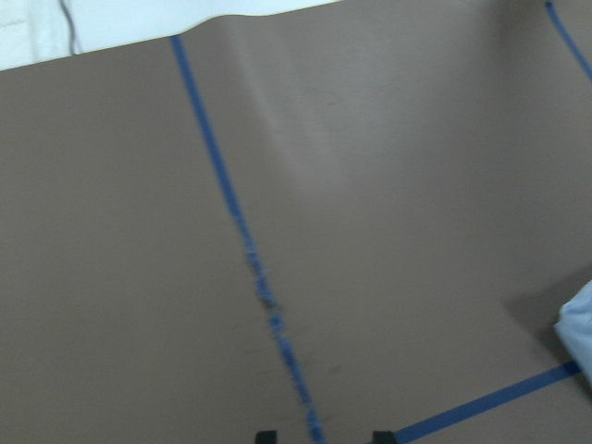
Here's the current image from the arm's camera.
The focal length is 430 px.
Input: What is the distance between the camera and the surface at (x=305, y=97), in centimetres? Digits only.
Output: 40.7
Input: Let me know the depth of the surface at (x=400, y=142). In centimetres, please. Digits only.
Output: 39.9
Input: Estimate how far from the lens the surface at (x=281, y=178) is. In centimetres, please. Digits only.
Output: 37.8
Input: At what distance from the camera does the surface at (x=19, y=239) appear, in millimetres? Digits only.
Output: 344
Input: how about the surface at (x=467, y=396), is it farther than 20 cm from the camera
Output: Yes.
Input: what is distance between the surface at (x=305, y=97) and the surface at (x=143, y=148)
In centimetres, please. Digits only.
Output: 15.5
